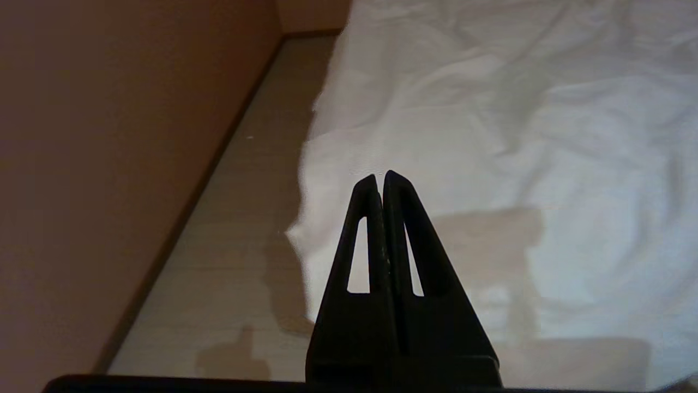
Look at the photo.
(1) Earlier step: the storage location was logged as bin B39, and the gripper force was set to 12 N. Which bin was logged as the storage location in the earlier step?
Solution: The storage location was logged as bin B39.
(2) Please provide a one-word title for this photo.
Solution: Gripper
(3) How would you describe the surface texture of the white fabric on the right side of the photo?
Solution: Soft, wrinkled and creased
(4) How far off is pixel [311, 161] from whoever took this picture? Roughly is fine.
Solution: approx. 49 centimetres
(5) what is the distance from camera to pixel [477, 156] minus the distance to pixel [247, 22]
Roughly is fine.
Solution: approx. -131 centimetres
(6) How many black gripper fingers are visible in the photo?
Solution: Two fingers
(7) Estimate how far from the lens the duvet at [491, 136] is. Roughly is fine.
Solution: approx. 45 centimetres
